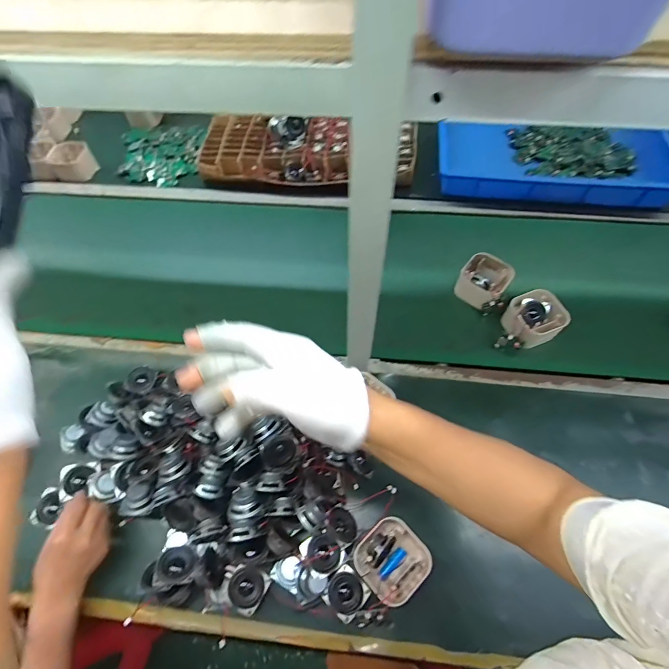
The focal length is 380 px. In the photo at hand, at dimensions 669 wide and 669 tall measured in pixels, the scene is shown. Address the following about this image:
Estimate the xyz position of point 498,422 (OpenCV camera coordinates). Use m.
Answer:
(0.284, 0.153, 0.653)

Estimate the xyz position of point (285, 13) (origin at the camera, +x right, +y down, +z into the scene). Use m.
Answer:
(-0.039, -0.253, 0.297)

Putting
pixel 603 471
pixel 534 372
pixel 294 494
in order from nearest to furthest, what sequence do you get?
1. pixel 294 494
2. pixel 603 471
3. pixel 534 372

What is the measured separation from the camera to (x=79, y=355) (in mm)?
724

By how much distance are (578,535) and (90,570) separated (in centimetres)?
59.0

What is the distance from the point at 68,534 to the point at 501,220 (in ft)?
3.489

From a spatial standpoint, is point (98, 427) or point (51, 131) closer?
point (98, 427)

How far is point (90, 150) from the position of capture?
97.4 centimetres

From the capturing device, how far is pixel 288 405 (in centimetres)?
27.1

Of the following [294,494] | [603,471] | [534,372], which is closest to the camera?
[294,494]

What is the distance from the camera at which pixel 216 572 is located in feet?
1.737

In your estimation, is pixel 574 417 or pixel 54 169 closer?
pixel 574 417

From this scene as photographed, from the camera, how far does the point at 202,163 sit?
92.5 cm

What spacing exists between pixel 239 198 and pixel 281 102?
2.253ft

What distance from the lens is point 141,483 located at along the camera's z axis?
0.577 metres

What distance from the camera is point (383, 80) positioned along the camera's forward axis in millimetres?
261

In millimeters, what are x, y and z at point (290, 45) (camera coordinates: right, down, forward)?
(-33, -218, 285)

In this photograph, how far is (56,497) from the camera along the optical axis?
59.8 centimetres

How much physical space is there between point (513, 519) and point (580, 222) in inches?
34.82

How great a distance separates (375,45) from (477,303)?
0.593 m

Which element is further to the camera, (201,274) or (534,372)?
(201,274)

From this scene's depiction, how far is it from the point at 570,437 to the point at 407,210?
590mm

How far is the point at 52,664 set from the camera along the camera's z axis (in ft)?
1.601
